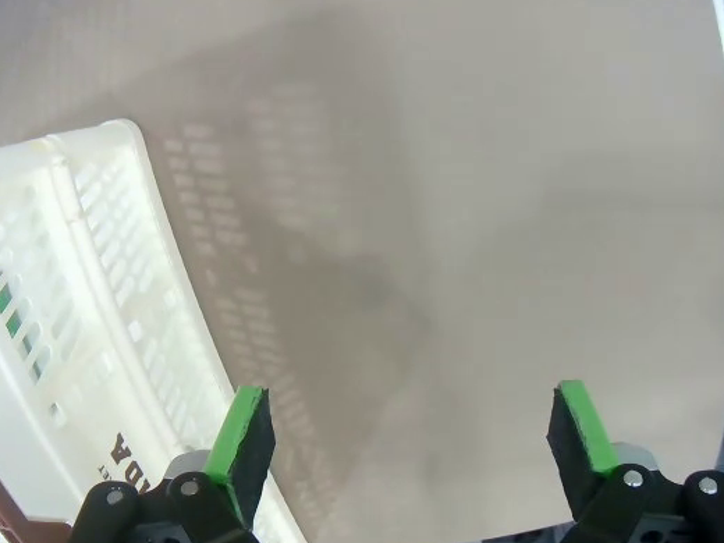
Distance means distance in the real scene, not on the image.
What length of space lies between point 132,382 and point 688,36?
0.37 meters

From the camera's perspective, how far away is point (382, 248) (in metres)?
0.30

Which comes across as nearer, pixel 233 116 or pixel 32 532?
pixel 32 532

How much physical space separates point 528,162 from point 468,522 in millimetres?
285

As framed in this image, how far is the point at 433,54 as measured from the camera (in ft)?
0.85

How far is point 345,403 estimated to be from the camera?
339 millimetres

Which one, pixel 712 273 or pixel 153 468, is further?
pixel 712 273

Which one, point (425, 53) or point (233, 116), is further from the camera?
point (233, 116)

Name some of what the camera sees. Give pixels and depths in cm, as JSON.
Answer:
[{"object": "basket", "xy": [64, 280], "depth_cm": 20.4}]

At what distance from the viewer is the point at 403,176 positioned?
0.929 feet

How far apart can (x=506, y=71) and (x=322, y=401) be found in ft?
0.79

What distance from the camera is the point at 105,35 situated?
268mm

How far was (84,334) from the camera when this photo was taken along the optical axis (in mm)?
211

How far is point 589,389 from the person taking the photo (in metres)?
0.32

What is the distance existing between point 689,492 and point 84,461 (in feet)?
0.71

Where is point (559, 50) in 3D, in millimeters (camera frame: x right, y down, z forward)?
(109, -123, 249)

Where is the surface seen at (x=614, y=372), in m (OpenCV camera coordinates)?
(0.173, 0.070, 0.314)

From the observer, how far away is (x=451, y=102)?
0.873 ft
